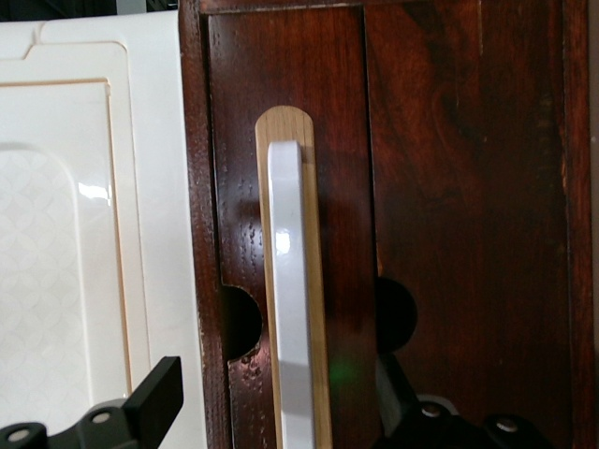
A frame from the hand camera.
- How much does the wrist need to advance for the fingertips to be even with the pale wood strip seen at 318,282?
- Approximately 2.2 centimetres.
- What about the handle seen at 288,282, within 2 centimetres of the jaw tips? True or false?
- False.
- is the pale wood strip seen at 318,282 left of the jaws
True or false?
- False.
